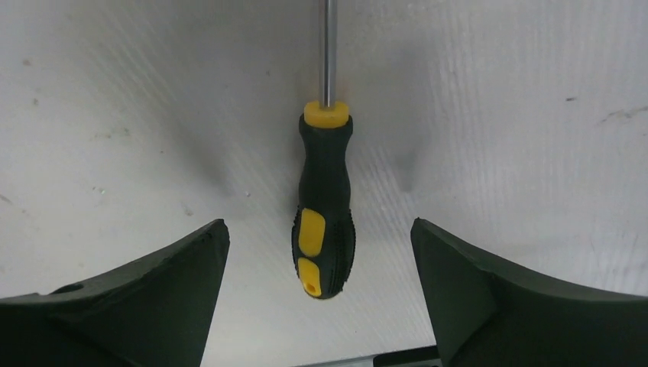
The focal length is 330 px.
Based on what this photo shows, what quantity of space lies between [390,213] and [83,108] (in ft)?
0.476

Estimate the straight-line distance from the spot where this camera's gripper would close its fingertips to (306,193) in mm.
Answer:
20

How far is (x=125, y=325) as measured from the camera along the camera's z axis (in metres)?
0.073

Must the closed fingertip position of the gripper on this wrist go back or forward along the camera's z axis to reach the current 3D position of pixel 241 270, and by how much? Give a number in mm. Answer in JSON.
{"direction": "forward", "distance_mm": 52}

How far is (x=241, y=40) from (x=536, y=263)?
193 millimetres

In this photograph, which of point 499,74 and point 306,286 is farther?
point 306,286

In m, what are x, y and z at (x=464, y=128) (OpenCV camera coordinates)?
(0.057, -0.024, 0.135)

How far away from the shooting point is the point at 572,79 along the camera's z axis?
12.1cm

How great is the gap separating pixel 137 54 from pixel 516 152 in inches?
6.19

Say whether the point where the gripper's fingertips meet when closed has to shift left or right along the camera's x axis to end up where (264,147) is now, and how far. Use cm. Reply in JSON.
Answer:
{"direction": "left", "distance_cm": 2.5}

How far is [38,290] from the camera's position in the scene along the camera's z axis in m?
0.226

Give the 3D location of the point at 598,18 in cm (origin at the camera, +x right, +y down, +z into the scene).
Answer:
(9.1, -5.6, 10.8)

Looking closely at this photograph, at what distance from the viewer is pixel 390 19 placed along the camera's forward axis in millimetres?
111

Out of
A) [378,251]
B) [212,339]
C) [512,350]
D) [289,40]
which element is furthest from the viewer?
[212,339]

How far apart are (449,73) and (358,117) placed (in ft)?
0.124

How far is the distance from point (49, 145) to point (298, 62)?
123mm

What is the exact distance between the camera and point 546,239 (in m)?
0.175

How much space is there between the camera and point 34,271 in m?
0.212

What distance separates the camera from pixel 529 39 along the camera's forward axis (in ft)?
0.371

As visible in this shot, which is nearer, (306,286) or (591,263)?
(306,286)

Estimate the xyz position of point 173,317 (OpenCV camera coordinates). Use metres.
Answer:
(-0.044, 0.038, 0.095)

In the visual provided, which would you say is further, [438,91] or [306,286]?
[306,286]

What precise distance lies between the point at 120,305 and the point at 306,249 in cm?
8.3

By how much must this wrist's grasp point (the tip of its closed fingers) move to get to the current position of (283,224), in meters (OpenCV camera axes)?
(-0.021, 0.002, 0.026)

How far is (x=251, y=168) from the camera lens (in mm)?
152

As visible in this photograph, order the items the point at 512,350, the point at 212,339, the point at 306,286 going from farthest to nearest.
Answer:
the point at 212,339
the point at 306,286
the point at 512,350

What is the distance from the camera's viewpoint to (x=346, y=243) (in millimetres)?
147
